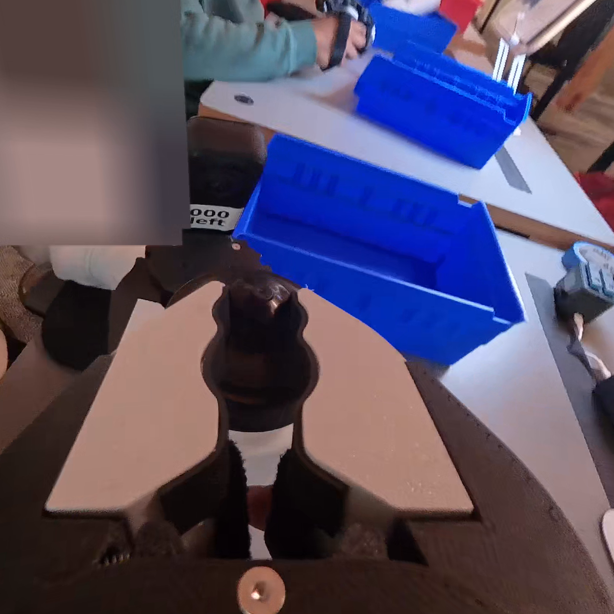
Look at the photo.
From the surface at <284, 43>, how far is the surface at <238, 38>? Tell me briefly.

0.095 meters

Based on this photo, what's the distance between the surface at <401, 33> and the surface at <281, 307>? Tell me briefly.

roughly 1.352 meters

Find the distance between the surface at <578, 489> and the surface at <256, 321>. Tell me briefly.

~0.435 meters

